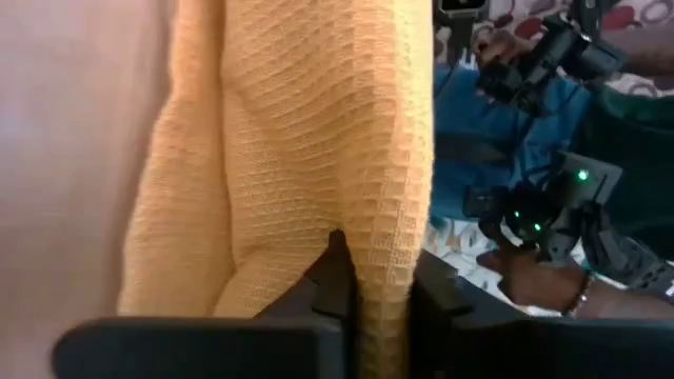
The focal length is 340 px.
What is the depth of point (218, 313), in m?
0.110
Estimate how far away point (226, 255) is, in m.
0.115
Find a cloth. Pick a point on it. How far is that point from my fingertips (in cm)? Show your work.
Where the fingertips would meet: at (371, 252), depth ≈ 11.0 cm
Cloth: at (291, 153), depth ≈ 9.9 cm
Ahead = object depth - fingertip depth = 9.9 - 11.0 = -1.1 cm
Right of the fingertips ≈ -2.4 cm
Down from the fingertips ≈ -3.0 cm
Straight-line distance = √(ahead² + right² + down²) = √((-1.1)² + (-2.4)² + (-3.0)²) = 4.0 cm
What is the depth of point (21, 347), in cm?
7.4
